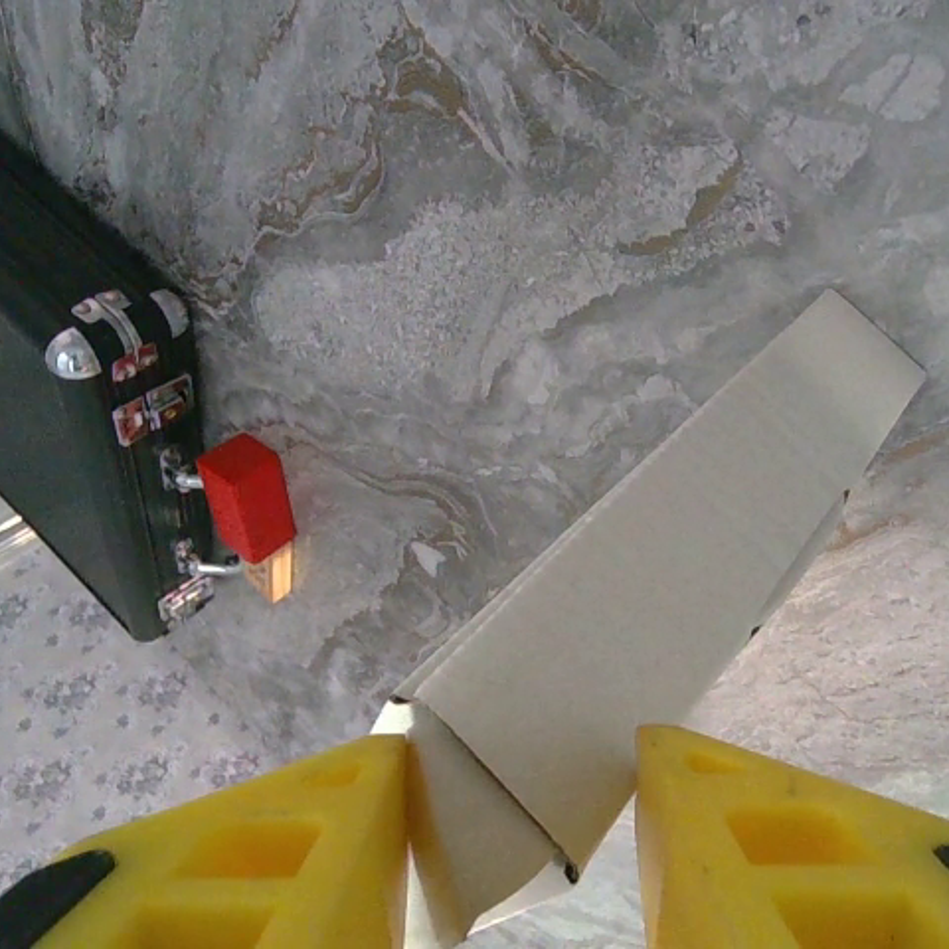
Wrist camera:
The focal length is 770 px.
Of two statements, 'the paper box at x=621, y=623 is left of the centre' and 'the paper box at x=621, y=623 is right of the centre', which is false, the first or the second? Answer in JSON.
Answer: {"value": "the first"}
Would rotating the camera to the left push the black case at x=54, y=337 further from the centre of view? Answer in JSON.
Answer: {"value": "no"}
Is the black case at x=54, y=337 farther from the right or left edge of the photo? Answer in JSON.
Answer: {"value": "right"}
